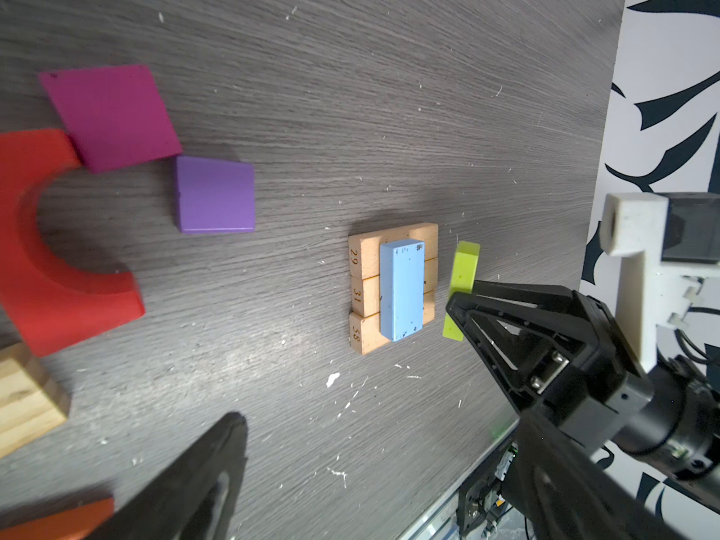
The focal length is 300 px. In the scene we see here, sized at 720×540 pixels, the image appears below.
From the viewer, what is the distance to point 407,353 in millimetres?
259

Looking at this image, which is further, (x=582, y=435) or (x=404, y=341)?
(x=404, y=341)

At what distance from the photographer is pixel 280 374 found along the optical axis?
18.8 cm

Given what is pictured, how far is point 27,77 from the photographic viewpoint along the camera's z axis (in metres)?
0.106

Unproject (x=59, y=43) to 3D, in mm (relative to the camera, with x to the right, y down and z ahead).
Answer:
(-104, -73, 108)

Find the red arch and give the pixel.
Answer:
(5, 234)

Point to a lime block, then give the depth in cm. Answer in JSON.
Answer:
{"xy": [463, 276], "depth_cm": 19.6}

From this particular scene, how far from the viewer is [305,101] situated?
163 mm

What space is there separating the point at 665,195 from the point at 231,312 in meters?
0.228

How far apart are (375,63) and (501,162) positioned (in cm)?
17.1

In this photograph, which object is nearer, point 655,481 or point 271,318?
point 271,318

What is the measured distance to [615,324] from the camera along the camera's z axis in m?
0.182

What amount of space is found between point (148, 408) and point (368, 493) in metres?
0.196

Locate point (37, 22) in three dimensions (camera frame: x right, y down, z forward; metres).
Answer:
(-0.107, -0.077, 0.105)

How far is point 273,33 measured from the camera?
14.6 cm

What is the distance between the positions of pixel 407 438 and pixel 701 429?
0.200 meters

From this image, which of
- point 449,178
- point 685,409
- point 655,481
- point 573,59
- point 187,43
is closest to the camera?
point 187,43

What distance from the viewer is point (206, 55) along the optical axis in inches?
5.23

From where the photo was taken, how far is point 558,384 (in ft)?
0.543
